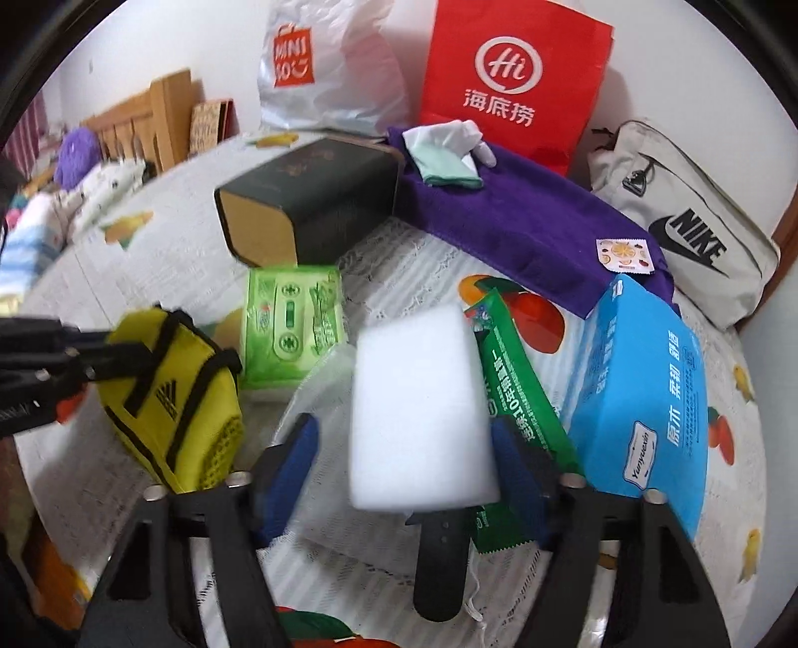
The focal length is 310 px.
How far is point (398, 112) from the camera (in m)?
0.362
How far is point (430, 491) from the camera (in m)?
0.091
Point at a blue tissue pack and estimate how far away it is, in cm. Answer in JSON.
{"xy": [636, 401], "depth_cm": 11.0}
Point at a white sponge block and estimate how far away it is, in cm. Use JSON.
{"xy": [419, 448], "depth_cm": 9.8}
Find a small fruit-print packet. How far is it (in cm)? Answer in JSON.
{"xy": [619, 255], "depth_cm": 26.3}
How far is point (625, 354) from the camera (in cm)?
12.7
